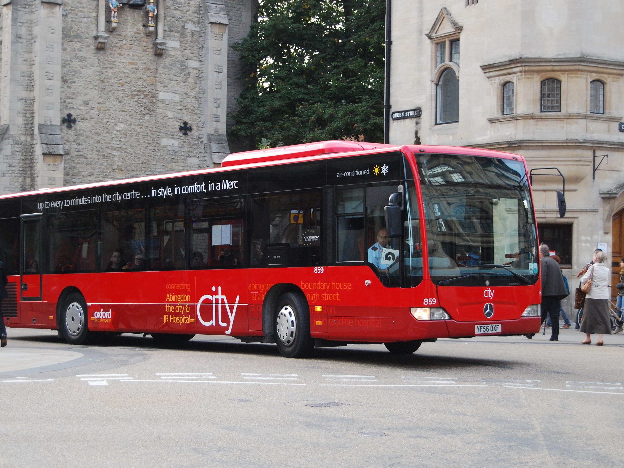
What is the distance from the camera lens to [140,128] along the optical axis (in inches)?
1533

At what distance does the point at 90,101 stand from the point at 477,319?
93.1 ft

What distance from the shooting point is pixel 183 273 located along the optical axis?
50.1ft

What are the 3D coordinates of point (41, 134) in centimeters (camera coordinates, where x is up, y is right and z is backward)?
(374, -1015, -3561)

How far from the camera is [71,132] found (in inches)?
1453

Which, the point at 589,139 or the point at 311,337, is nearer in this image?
the point at 311,337

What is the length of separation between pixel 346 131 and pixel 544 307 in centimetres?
1795

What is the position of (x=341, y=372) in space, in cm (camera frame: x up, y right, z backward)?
(-173, 37, -1192)

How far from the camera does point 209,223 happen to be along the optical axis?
14.9 meters

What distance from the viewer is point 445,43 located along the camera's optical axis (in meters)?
26.7

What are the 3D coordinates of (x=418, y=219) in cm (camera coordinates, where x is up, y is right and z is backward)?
(18, 133, -1196)

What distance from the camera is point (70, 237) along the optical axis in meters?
17.5

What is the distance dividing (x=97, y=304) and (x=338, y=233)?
5909 millimetres

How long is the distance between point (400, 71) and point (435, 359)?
15.5 metres

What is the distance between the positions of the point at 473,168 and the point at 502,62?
12.3 metres

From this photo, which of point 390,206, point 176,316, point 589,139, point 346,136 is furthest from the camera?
point 346,136

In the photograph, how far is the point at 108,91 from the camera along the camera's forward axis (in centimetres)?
3825

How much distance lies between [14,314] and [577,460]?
14.2 meters

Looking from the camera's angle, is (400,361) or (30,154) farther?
(30,154)

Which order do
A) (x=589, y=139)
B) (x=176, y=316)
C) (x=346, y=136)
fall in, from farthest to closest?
1. (x=346, y=136)
2. (x=589, y=139)
3. (x=176, y=316)

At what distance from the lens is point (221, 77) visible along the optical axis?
39.7 meters

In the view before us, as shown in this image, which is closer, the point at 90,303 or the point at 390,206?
the point at 390,206

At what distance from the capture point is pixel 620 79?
79.3 feet
